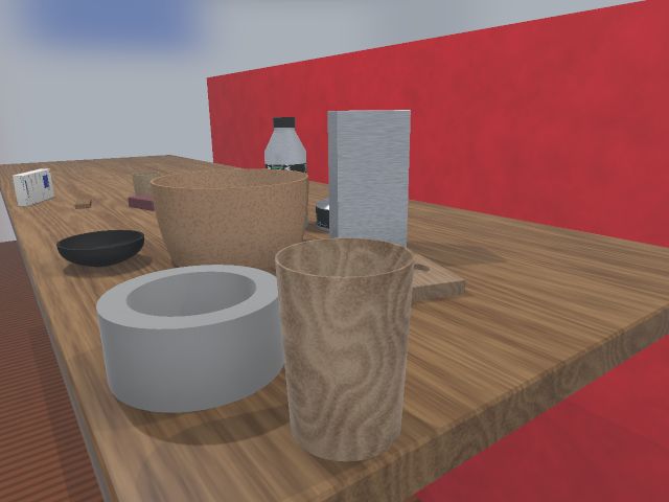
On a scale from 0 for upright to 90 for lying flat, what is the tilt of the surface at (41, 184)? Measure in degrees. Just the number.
0

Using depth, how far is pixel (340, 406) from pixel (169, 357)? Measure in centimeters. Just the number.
9.5

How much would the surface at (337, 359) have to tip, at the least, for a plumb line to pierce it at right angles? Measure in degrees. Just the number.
87

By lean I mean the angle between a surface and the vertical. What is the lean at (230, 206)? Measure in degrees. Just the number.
3

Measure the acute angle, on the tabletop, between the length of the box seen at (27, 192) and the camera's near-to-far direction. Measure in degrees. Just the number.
7

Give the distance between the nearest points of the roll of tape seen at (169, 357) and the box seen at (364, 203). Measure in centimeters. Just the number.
20.0

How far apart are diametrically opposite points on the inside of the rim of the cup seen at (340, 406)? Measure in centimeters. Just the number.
6.1

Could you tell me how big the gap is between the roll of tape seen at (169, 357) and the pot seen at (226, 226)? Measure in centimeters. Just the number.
11.8

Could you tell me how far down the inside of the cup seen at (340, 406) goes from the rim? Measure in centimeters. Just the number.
8.4

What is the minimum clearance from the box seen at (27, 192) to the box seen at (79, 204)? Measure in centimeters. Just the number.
7.9

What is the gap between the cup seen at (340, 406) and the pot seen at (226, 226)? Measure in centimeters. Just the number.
22.2

